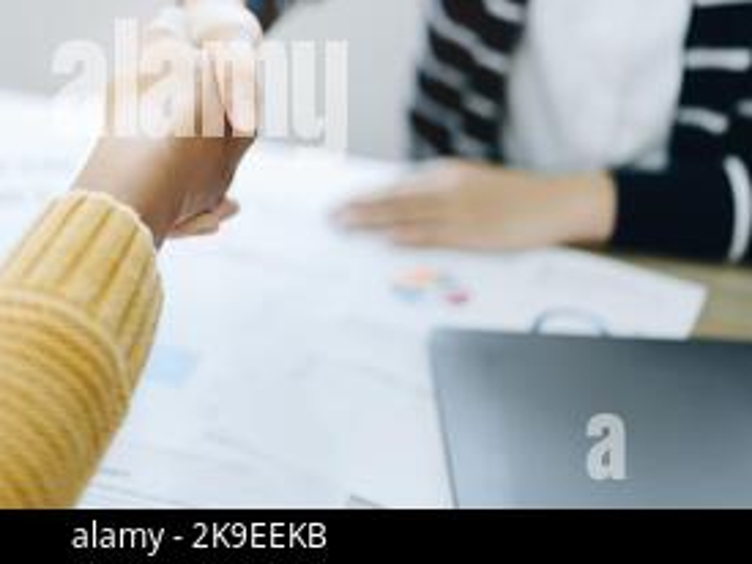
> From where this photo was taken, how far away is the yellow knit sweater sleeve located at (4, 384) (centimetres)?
~87.3 cm.
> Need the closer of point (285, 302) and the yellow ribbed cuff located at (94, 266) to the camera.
The yellow ribbed cuff located at (94, 266).
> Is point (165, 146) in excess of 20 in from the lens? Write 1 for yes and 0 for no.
1
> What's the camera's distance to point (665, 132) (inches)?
~60.7 in.
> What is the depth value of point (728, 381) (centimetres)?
~120.5 cm.
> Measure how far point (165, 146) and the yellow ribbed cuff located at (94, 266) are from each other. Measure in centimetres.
~13.4 cm.
